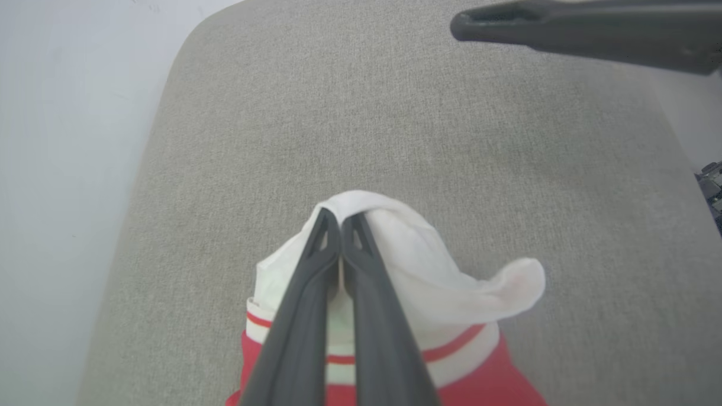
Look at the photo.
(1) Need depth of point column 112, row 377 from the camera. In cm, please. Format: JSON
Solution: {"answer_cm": 23.5}
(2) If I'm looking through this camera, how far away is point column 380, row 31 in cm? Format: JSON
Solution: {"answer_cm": 27.8}
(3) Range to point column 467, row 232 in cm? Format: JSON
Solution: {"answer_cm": 19.3}
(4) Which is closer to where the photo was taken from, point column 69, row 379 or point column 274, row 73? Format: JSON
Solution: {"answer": "point column 274, row 73"}
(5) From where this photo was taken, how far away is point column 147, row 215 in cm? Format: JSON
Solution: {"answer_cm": 28.9}
